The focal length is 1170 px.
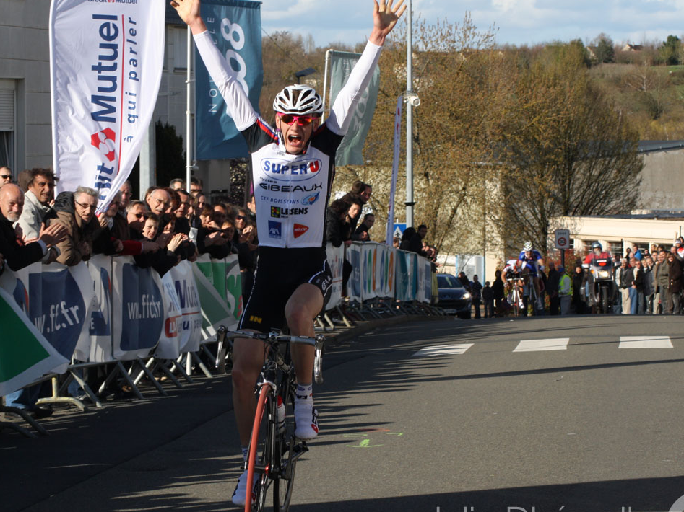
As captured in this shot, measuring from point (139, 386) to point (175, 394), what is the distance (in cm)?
73

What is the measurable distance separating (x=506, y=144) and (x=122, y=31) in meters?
51.8

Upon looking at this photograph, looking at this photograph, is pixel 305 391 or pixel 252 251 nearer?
pixel 305 391

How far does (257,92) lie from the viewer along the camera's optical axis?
1836 centimetres

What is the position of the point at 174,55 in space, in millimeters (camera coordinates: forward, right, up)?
(46999, -6740, 8092)

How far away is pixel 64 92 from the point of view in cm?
1213

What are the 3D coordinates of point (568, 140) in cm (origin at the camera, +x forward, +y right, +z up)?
(6639, 1268, 650)

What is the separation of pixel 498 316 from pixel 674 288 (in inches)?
342

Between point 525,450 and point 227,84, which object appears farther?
point 525,450

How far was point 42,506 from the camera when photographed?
6.73 meters

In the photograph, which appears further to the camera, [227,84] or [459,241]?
[459,241]

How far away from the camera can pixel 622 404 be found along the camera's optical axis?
1071 centimetres

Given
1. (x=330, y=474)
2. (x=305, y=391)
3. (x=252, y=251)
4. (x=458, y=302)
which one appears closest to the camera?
(x=305, y=391)

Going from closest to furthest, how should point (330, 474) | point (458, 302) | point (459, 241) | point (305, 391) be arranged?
point (305, 391)
point (330, 474)
point (458, 302)
point (459, 241)

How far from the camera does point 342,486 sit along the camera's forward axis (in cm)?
726

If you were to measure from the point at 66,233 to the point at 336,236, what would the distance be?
9.00m

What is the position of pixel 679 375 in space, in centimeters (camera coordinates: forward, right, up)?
(1295, 369, -131)

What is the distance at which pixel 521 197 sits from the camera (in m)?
66.1

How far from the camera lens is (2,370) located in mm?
8849

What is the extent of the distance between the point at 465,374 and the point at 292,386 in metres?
7.10

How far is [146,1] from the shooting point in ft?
40.9

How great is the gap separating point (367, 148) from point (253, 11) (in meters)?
42.0

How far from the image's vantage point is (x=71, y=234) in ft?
34.6
